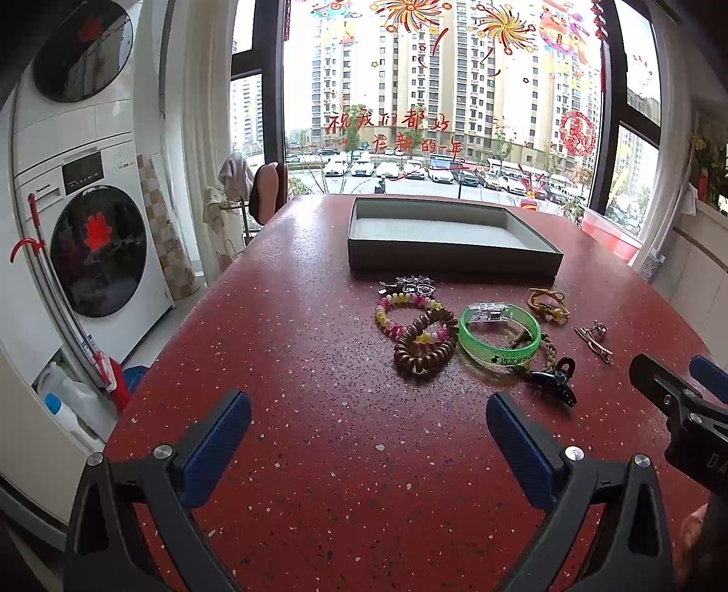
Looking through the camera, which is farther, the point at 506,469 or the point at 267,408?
the point at 267,408

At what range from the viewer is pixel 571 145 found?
0.970 m

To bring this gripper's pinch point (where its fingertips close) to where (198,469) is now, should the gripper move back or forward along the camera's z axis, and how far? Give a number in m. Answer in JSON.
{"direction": "back", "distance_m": 0.067}

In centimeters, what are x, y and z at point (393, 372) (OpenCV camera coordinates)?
(1.9, 4.4, 20.0)

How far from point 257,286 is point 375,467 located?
23.1 centimetres

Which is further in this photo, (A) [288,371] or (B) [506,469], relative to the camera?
(A) [288,371]

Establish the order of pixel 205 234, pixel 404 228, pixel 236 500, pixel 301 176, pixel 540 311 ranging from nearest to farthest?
pixel 236 500, pixel 540 311, pixel 404 228, pixel 205 234, pixel 301 176

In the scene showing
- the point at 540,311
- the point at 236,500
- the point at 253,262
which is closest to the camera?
the point at 236,500

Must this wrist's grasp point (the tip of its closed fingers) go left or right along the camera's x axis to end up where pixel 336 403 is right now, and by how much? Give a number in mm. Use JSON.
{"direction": "left", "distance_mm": 20}

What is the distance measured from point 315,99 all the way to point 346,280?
4.018 feet

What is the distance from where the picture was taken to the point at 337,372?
0.200 metres

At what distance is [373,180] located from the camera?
1.261 meters

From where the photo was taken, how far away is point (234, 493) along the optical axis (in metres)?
0.120

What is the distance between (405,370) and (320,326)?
8.5 cm

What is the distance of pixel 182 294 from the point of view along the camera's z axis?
1.250 m

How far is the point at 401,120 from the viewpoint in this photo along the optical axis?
1.065m

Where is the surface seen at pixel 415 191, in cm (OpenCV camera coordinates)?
(23.3, -58.4, 126.8)

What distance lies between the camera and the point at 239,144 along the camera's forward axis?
114.9cm

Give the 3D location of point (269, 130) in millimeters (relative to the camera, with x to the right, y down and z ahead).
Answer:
(-467, -861, 1077)

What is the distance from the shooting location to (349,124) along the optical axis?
1.098 meters

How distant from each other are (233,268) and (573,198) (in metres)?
1.622

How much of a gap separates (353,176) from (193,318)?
1.215 meters

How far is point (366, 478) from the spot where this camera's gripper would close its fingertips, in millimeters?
57

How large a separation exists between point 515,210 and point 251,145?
125.6cm

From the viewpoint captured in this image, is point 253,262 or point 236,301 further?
point 253,262

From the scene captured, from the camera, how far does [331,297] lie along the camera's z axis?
277mm

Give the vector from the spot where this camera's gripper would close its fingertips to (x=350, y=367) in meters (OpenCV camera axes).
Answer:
(-0.012, 0.006, 0.073)
